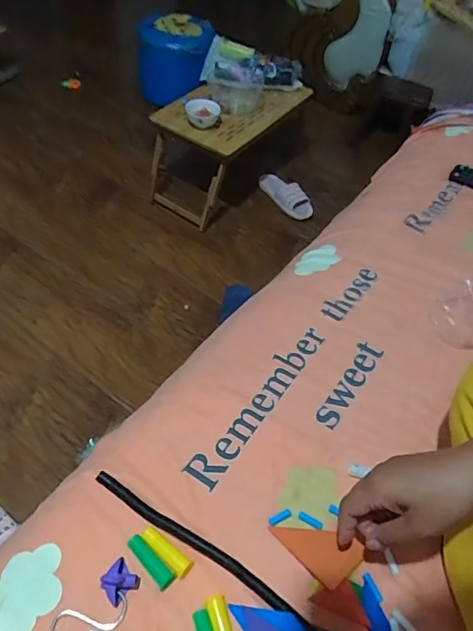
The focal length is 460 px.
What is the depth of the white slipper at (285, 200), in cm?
161.0
